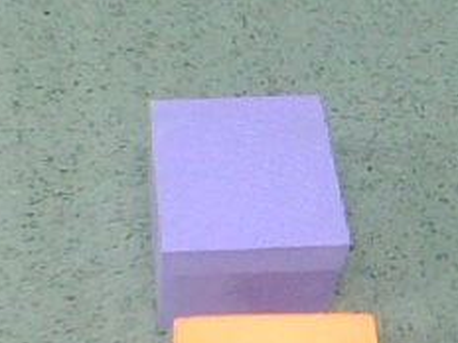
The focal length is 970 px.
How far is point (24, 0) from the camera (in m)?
0.441
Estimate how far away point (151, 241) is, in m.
0.372
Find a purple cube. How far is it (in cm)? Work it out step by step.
Pixel: (251, 237)
Edge pixels: (153, 215), (342, 201)
Size in the image = sqrt((342 - 153)**2 + (215 - 201)**2) = 190 px
Real size ~ 6.1 cm
Depth = focal length * real size / size in the image = 970 * 6.1 / 190 = 31.1 cm
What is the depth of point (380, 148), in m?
0.398
